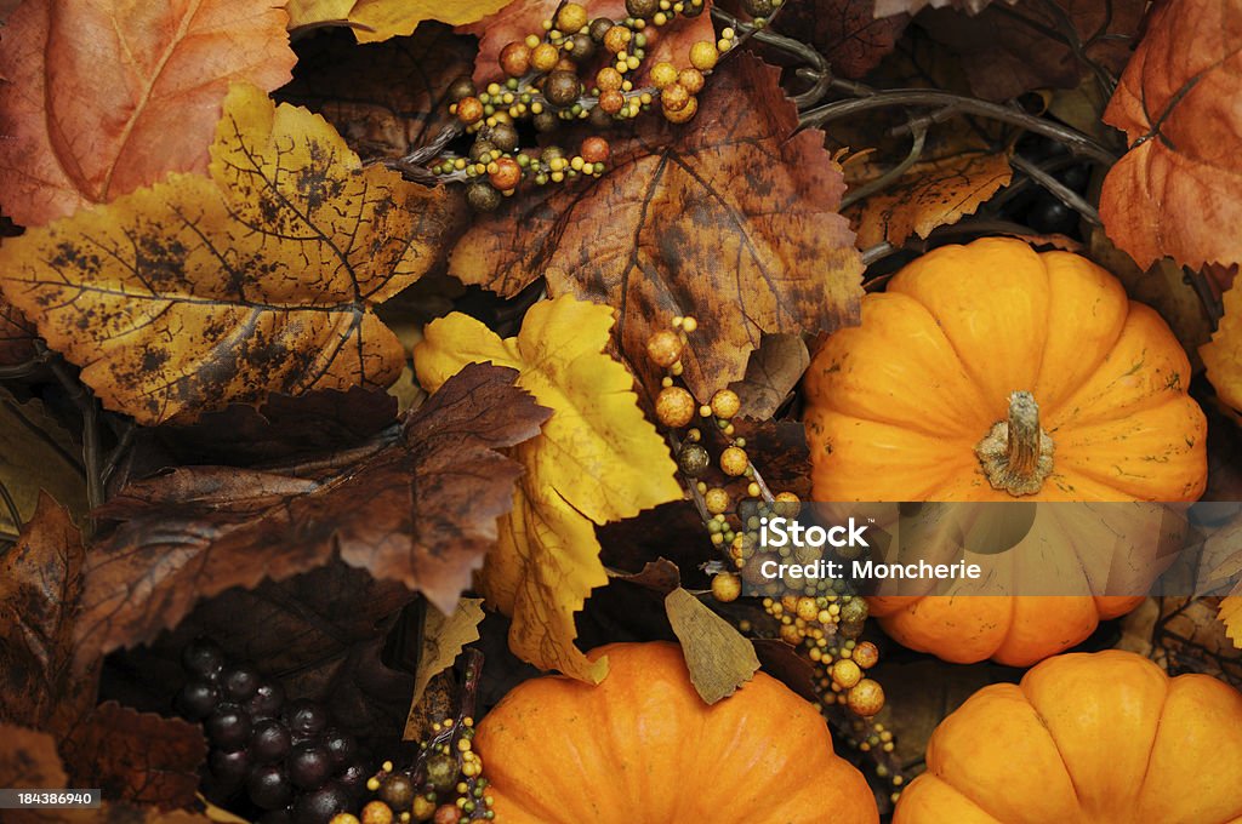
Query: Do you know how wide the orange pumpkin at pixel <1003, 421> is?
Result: 92 millimetres
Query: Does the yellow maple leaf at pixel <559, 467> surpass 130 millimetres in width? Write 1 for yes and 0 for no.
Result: 0
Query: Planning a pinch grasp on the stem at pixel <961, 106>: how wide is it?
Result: 4 millimetres
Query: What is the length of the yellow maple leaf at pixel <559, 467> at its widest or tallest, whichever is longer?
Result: 79 millimetres
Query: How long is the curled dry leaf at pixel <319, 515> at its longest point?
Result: 98 millimetres
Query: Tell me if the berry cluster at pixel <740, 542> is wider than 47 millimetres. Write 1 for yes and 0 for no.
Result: 0
